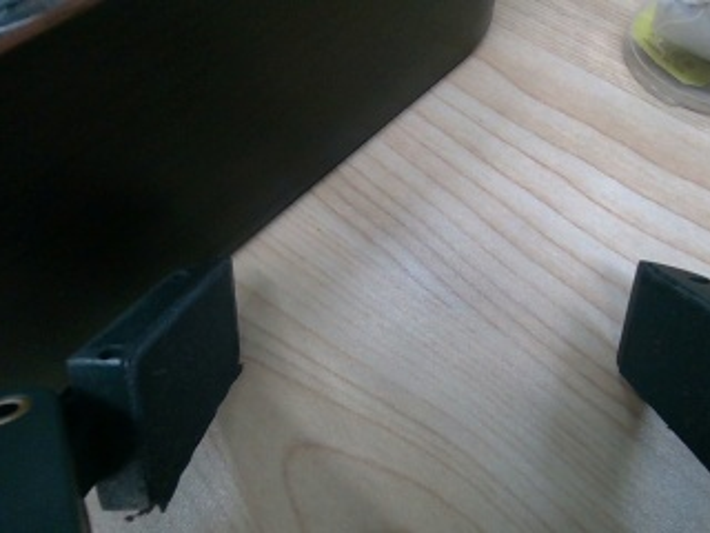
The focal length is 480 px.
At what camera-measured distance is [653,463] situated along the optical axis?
89 millimetres

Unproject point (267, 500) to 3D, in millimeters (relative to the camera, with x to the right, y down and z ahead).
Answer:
(-16, 44, 91)

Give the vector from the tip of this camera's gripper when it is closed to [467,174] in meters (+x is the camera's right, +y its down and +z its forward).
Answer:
(0.014, -0.030, 0.011)

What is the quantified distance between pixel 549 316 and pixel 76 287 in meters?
0.09

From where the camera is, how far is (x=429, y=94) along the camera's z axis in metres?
0.14

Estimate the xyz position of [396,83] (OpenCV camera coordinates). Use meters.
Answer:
(0.010, -0.046, 0.120)

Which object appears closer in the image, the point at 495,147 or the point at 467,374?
the point at 467,374

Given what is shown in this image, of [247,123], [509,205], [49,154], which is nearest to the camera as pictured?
[49,154]

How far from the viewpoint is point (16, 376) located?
84mm

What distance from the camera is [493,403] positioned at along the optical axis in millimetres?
96

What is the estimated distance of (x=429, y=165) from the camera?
12.5 centimetres

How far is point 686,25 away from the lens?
0.390 ft

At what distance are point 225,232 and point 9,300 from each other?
1.58 inches

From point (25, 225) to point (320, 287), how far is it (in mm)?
57

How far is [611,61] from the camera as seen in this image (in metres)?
0.14

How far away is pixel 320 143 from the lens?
0.11 metres

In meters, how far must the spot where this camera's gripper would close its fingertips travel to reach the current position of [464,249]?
0.01

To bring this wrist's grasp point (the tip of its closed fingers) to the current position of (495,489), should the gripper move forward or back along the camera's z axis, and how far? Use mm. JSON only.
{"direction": "back", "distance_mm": 23}

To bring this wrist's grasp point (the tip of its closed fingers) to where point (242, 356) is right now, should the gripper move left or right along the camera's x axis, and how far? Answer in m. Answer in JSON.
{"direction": "left", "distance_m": 0.039}

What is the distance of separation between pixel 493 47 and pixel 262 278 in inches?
3.91

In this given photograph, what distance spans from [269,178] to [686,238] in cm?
9.9

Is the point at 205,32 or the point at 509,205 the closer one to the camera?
the point at 205,32

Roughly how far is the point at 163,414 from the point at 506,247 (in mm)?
81

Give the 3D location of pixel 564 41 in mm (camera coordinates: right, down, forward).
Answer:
(65, -69, 144)

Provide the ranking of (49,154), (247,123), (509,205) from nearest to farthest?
(49,154) < (247,123) < (509,205)

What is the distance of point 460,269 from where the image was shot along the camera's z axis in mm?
110

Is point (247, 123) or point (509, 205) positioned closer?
point (247, 123)
